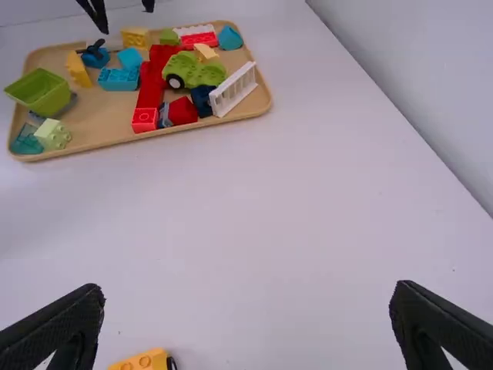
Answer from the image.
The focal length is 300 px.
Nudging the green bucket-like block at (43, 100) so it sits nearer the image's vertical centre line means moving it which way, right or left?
right
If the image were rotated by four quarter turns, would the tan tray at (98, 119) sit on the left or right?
left
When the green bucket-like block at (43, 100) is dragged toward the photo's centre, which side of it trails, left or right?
left
